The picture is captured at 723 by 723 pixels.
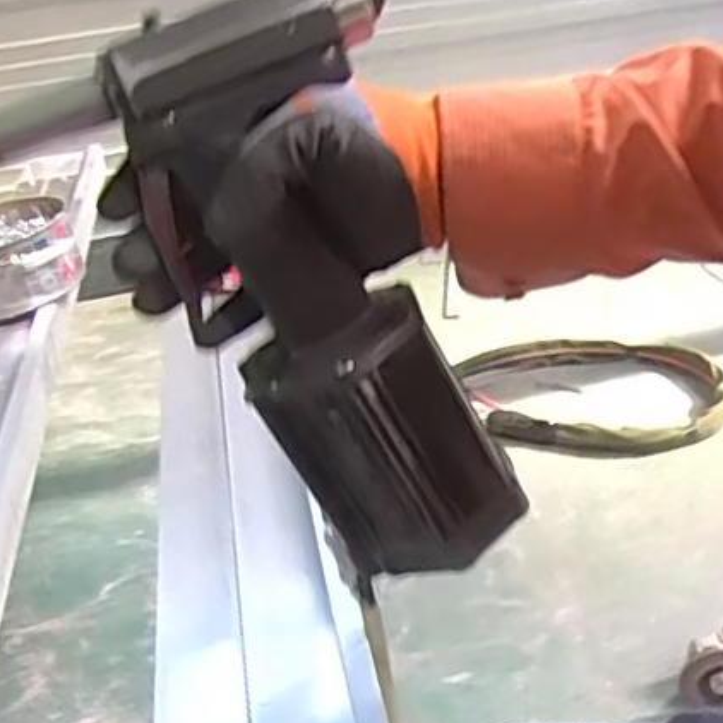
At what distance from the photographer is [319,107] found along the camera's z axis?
38.8 centimetres

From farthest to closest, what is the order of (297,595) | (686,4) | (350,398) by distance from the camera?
(686,4)
(297,595)
(350,398)

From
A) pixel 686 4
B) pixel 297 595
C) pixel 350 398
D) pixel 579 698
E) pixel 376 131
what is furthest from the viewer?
pixel 686 4

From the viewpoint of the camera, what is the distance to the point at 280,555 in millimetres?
683

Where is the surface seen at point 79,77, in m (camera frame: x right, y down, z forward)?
(-0.805, -0.810, 2.704)

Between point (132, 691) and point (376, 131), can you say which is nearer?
point (376, 131)

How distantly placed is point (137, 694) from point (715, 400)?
1.180 m

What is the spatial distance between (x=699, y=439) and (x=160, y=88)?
5.134 ft

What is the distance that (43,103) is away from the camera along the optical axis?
264.6cm

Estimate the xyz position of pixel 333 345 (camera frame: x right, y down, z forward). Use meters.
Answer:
(-0.013, -0.007, 0.431)

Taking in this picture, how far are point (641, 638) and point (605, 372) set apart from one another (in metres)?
0.777

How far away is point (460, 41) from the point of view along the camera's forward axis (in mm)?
2412

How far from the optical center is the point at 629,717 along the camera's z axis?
4.055 ft

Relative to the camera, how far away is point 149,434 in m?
1.996

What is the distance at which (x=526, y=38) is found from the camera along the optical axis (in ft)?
7.991

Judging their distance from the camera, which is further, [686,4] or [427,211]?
[686,4]

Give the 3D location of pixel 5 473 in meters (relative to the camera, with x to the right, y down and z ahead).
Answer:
(-0.288, 0.091, 0.772)

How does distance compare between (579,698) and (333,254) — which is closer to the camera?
(333,254)

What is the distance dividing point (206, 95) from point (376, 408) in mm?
154

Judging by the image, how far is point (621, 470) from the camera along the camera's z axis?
5.488 feet

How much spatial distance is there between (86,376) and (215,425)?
5.221 feet

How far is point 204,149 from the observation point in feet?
1.295

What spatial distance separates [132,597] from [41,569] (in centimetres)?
18.8
